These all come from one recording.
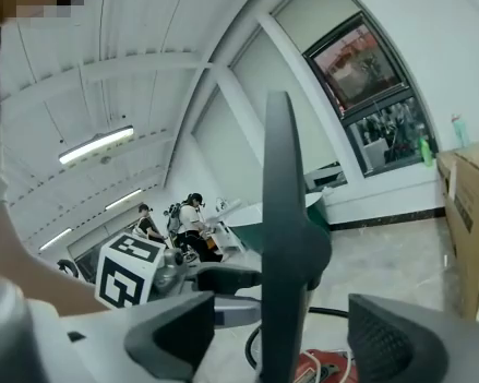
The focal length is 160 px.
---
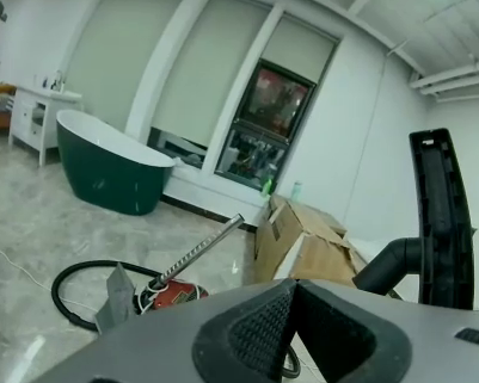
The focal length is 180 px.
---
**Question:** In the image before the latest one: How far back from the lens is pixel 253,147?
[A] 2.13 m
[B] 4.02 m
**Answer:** A

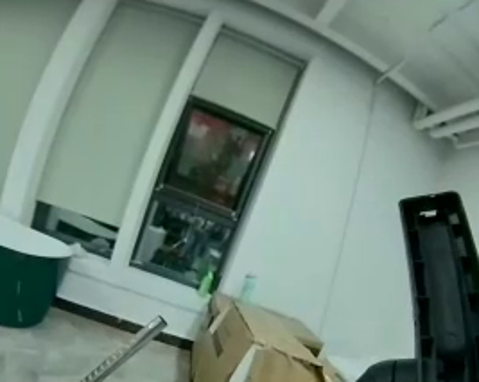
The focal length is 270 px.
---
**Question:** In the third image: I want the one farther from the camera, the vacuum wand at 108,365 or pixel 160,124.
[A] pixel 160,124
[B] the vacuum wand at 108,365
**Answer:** A

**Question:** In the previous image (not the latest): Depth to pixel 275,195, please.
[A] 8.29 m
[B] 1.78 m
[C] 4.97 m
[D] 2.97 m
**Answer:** B

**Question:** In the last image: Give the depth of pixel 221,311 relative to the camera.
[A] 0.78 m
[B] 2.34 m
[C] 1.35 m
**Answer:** C

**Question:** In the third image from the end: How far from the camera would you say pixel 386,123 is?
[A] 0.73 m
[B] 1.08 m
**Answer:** B

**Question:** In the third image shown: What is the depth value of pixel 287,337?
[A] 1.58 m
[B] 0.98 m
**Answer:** B

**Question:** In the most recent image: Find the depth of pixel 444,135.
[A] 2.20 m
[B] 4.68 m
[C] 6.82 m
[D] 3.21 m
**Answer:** A

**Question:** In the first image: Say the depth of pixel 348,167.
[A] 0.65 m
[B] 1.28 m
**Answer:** B

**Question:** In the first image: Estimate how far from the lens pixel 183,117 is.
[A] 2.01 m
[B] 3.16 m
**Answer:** B

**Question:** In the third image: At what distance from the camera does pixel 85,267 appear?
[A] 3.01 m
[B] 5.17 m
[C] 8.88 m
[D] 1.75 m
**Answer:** D

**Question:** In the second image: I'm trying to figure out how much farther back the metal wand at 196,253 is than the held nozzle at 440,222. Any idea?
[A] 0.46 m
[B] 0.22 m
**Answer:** A

